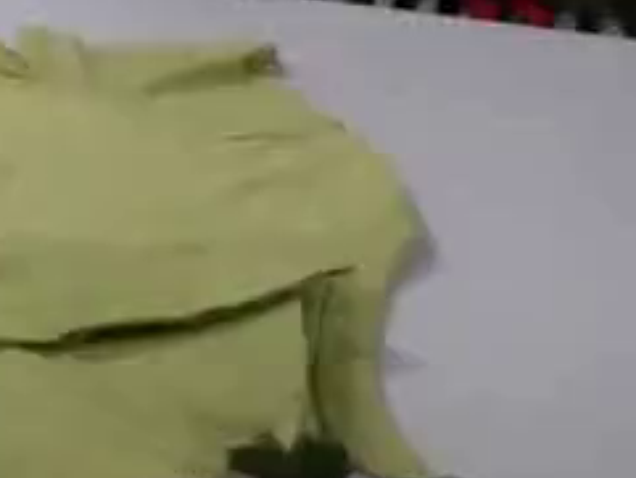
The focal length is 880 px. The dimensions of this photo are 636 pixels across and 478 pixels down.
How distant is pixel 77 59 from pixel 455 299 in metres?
0.272

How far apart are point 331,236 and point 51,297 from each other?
11.4 centimetres

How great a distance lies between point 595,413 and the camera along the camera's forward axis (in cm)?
28.2

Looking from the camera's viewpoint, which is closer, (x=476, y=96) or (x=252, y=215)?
(x=252, y=215)

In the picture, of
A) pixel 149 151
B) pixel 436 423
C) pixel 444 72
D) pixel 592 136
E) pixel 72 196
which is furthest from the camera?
pixel 444 72

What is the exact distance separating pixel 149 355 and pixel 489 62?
1.199 feet

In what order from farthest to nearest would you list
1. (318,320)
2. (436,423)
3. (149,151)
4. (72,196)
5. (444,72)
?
(444,72), (149,151), (72,196), (318,320), (436,423)

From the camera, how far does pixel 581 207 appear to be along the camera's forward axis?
406 mm

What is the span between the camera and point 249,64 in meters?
0.504

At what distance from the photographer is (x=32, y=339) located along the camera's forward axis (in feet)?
0.901

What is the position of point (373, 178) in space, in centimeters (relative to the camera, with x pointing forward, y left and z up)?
(39.6, -2.4, 2.7)

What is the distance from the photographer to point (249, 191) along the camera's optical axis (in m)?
0.381

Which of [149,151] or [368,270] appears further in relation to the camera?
[149,151]

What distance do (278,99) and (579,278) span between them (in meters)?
0.199

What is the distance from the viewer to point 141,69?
482 millimetres

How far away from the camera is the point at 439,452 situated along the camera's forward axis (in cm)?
25.8

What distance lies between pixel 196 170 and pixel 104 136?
53mm

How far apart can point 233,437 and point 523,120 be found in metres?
0.302

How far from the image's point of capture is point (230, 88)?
48.4 cm

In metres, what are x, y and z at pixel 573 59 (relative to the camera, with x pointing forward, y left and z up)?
(0.589, -0.167, 0.117)

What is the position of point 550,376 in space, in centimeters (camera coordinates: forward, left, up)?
(29.6, -7.7, -4.6)

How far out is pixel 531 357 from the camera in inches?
11.95

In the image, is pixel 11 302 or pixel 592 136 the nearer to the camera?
pixel 11 302
